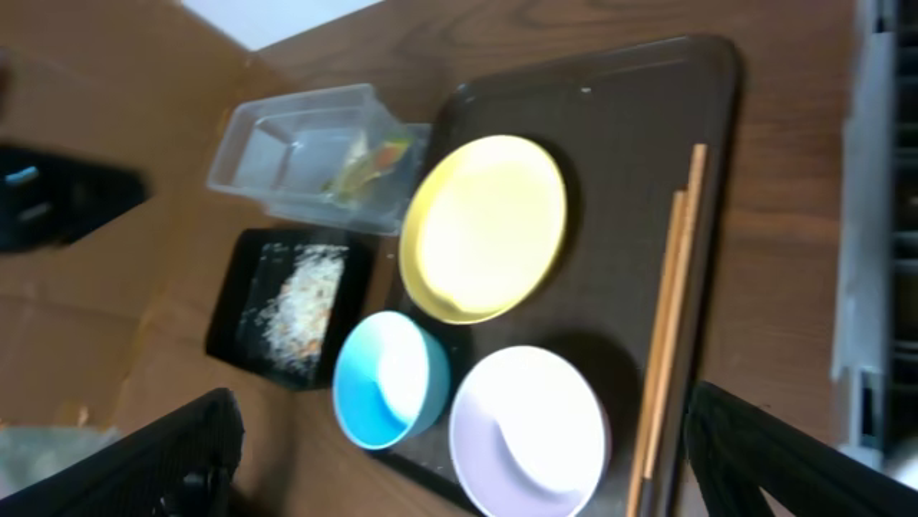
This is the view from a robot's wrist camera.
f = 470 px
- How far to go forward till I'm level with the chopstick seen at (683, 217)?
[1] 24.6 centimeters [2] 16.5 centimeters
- [1]
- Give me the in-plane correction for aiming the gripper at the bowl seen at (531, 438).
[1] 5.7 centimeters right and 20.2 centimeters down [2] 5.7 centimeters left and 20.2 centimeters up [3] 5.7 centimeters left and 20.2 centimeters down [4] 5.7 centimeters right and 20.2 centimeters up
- [1]
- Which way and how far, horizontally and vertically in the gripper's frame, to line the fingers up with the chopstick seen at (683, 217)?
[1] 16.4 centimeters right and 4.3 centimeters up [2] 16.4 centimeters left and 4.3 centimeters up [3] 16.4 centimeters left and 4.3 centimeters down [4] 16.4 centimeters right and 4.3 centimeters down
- [4]
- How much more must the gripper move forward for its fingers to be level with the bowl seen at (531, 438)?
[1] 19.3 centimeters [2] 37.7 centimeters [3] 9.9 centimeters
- [1]
